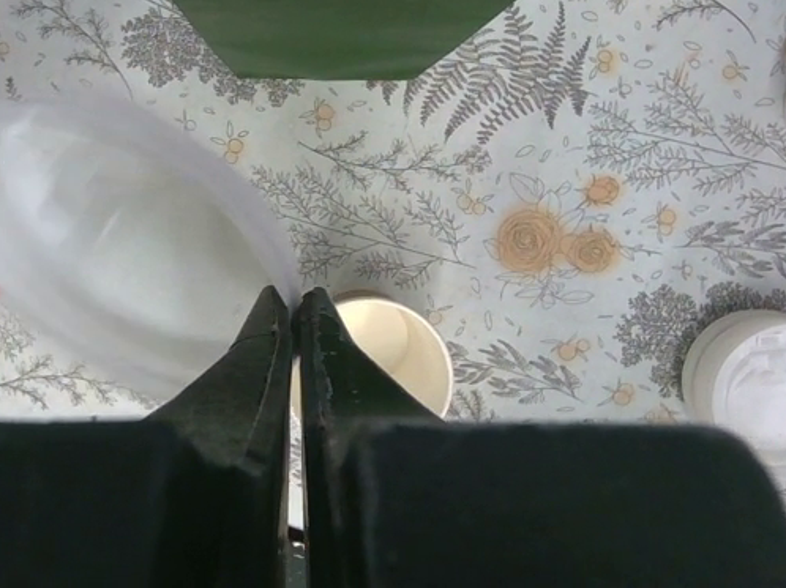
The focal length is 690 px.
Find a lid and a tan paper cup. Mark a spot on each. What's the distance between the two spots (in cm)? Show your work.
Lid: at (111, 230), depth: about 16.7 cm
Tan paper cup: at (395, 336), depth: about 40.2 cm
Gap in the image plane: about 12.1 cm
Depth gap = 40.2 - 16.7 = 23.5 cm
Straight-line distance = sqrt(gap in the image plane^2 + depth gap^2) = sqrt(12.1^2 + 23.5^2) = 26.4 cm
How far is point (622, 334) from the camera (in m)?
0.44
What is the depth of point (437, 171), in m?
0.43
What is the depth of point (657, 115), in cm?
42.7
